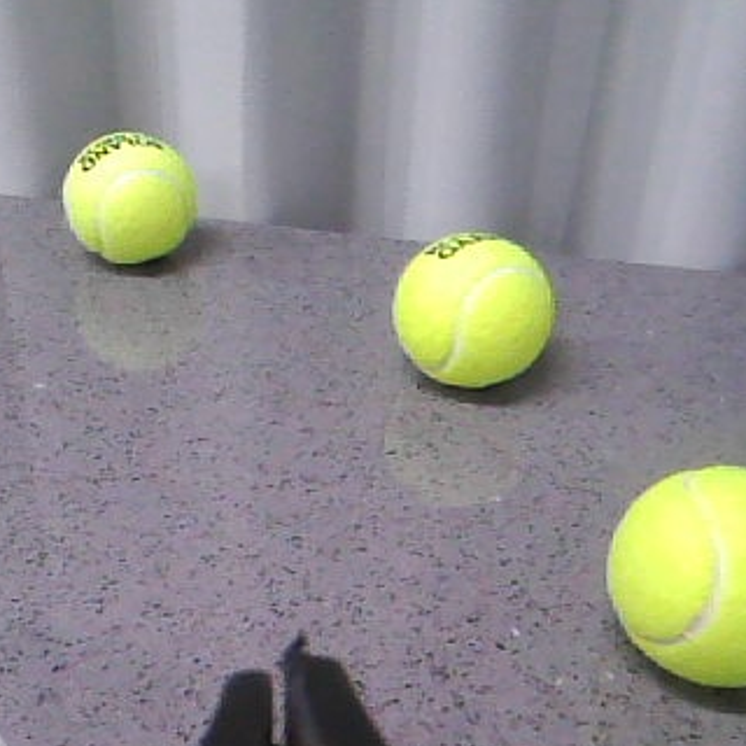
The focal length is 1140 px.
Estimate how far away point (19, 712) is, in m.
0.340
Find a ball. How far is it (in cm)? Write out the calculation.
Location: (726, 562)
Edges: (727, 467), (727, 686)
Size in the image = 686 - 467 = 219 px
Actual size ~ 6.4 cm
Distance from the camera = focal length * actual size / size in the image = 1140 * 6.4 / 219 = 33.3 cm
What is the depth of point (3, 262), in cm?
61.1
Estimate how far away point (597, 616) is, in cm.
37.6
